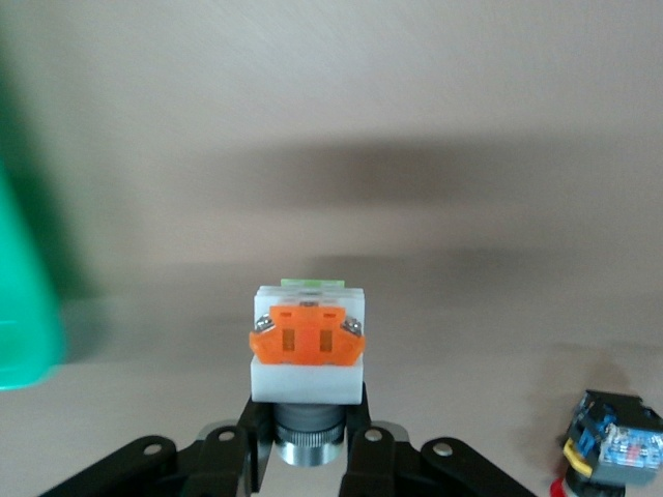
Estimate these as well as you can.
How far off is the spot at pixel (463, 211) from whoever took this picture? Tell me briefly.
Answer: Close to 19.4 cm.
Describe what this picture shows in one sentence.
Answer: A black gripper holds a white and orange component with a metal collar above a plain pale surface, with a green plastic object at the left edge and another small component at the lower right.
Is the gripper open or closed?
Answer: Closed around an object
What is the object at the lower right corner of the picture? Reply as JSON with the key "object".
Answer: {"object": "small black and blue electrical-looking component with a yellow ring and a red end"}
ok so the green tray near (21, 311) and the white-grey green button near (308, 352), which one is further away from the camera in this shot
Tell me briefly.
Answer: The green tray, it's more distant.
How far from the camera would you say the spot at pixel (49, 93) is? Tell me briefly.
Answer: About 17.6 cm from the camera.
